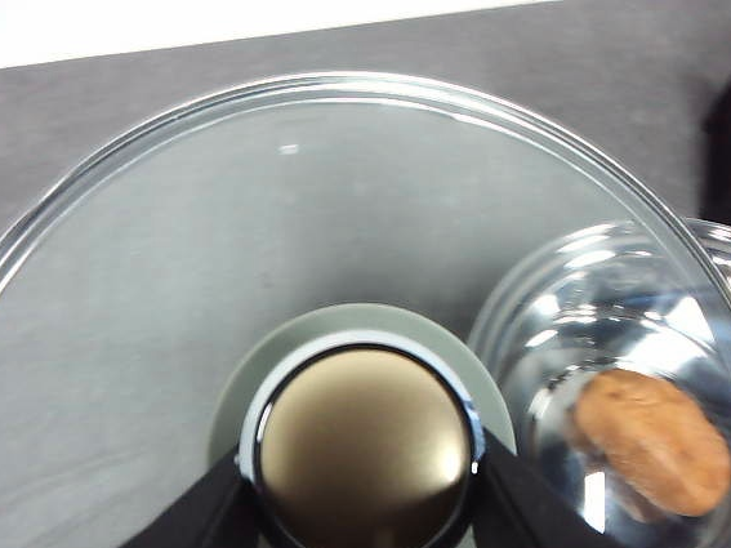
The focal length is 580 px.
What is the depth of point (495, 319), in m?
0.332
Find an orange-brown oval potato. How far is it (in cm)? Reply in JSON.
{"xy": [650, 428], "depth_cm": 33.2}
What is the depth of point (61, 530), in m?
0.412
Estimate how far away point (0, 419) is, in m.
0.448
